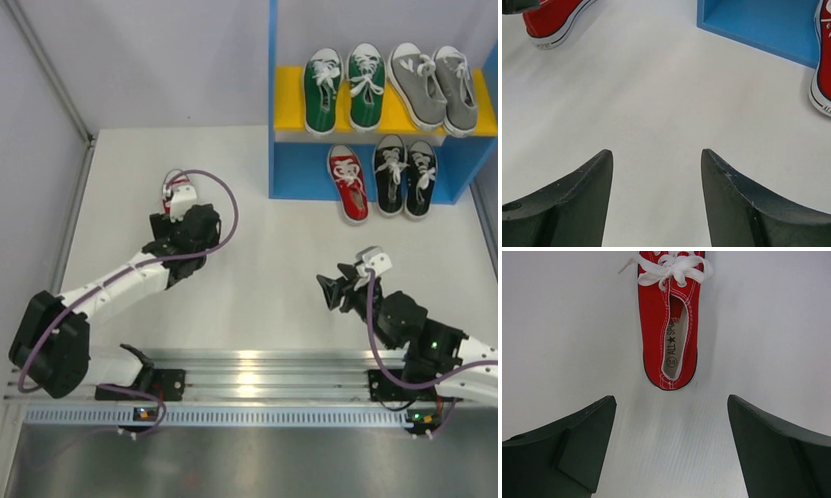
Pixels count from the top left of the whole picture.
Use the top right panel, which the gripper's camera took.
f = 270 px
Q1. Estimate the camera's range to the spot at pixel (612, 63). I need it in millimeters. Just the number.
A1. 425

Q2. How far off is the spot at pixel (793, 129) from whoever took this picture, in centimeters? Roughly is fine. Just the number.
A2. 34

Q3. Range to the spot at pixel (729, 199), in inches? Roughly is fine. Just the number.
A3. 4

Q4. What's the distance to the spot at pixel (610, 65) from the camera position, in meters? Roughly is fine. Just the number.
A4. 0.42

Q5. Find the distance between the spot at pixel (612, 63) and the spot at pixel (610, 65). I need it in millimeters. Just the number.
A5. 5

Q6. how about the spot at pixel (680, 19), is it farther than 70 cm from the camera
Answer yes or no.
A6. no

